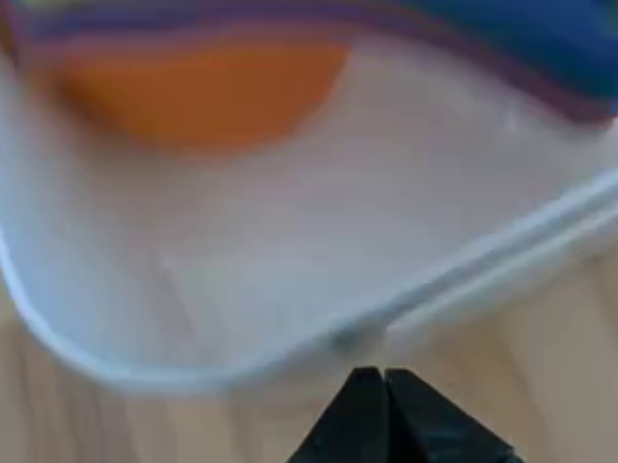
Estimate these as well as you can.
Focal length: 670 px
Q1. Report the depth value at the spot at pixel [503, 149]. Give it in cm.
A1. About 17.1 cm.

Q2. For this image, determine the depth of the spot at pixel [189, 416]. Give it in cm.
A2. About 15.6 cm.

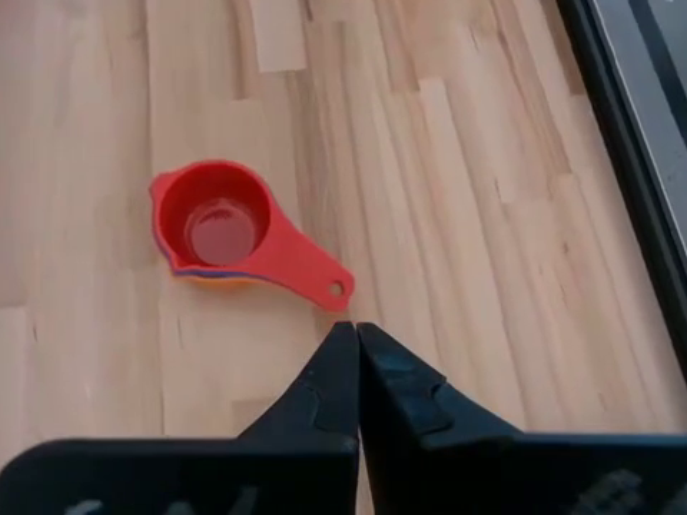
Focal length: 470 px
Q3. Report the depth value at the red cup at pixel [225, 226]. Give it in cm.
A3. About 34.3 cm.

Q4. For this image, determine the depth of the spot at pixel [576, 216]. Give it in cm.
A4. About 39.6 cm.

